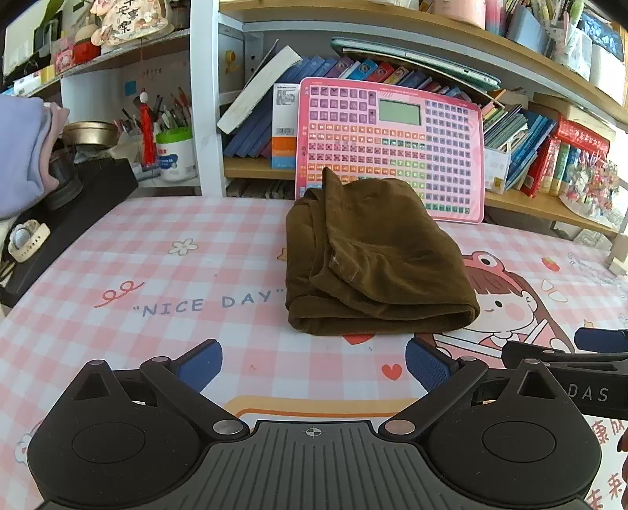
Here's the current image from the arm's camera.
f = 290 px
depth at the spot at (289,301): 23.4 centimeters
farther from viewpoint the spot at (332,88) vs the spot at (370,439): the spot at (332,88)
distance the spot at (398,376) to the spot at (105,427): 20.2 centimeters
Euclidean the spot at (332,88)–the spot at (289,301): 33.2 centimeters
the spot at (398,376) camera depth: 20.9 centimeters
